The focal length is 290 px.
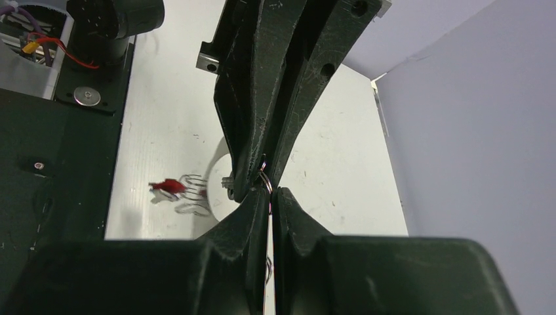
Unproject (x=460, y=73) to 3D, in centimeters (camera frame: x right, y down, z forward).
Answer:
(49.7, -22.6, 75.8)

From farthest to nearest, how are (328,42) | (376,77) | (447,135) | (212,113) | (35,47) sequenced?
(376,77)
(447,135)
(212,113)
(35,47)
(328,42)

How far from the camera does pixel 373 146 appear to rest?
805mm

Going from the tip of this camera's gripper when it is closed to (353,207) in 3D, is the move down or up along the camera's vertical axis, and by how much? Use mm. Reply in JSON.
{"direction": "down", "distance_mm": 97}

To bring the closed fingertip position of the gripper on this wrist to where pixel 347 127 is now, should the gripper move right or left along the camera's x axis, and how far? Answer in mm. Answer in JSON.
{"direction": "right", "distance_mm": 192}

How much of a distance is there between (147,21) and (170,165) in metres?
0.191

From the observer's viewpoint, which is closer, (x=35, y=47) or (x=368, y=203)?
(x=35, y=47)

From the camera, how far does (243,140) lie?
15.8 cm

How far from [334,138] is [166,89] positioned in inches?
15.95

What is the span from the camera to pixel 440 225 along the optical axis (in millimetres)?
734

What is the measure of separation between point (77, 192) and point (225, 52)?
276 mm

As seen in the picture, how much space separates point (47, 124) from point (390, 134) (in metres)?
0.854

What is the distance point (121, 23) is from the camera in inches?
12.35

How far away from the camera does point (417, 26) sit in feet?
2.543

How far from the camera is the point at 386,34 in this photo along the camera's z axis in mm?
796

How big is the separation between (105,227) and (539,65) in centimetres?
88.4

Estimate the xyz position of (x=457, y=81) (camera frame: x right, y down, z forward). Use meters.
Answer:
(0.492, -0.205, 0.761)

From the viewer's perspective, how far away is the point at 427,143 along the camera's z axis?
80.1cm

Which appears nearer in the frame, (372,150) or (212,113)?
(212,113)

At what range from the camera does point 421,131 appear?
0.822m

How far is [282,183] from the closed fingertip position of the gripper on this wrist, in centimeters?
39.4

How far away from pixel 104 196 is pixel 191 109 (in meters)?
0.193

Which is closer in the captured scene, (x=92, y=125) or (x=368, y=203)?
(x=92, y=125)

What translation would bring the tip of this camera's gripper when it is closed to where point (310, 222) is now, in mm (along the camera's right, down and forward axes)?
(14, 3, -56)

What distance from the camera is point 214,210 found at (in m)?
0.433

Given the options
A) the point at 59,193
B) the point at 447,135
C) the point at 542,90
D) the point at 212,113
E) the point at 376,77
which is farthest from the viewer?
the point at 376,77

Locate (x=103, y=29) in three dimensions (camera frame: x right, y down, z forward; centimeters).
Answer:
(-20.0, -14.7, 32.5)
